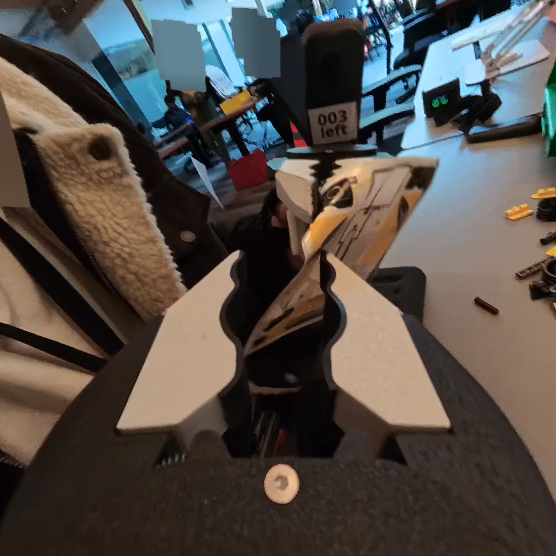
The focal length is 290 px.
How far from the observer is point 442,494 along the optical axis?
0.152 feet

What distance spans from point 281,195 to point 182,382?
0.394ft

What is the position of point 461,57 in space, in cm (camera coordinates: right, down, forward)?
(63.4, -76.0, 99.7)

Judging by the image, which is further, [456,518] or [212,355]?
[212,355]

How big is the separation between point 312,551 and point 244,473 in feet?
0.05

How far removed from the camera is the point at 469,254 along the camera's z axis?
13.23 inches

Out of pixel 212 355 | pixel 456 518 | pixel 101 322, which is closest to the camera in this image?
pixel 456 518

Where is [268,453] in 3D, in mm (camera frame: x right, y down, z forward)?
(-8, 152, 247)

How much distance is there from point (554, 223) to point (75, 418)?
44.5cm

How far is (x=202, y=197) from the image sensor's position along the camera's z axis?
336 millimetres

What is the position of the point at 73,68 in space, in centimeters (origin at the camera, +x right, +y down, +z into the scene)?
(-20.2, -20.7, 29.8)

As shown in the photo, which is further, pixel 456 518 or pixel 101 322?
pixel 101 322

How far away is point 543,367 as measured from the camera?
0.22 m

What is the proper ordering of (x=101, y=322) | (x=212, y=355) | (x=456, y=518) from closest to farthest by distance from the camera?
1. (x=456, y=518)
2. (x=212, y=355)
3. (x=101, y=322)

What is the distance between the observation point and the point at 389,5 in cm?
408.9

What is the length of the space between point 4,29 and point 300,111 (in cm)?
661.0

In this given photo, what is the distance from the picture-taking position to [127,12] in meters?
5.11

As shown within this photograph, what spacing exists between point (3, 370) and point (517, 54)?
1.17m

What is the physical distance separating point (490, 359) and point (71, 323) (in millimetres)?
340

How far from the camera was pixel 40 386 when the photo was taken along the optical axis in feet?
0.61

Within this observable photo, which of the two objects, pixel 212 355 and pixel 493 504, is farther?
pixel 212 355

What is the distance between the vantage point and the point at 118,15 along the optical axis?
16.733 ft

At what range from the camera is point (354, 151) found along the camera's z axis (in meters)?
0.21
